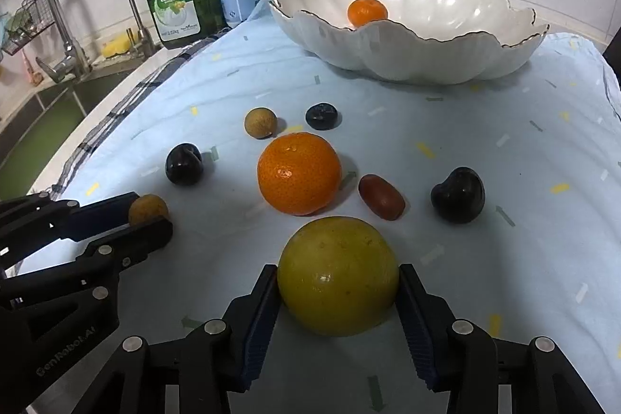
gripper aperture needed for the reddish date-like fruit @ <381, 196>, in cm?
1.7 cm
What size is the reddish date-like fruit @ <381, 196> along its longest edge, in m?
0.030 m
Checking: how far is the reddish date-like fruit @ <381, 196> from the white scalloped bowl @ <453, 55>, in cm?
11.3 cm
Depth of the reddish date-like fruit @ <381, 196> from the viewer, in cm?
15.0 cm
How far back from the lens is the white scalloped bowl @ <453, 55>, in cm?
17.4 cm
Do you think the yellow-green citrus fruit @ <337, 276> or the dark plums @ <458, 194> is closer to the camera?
the yellow-green citrus fruit
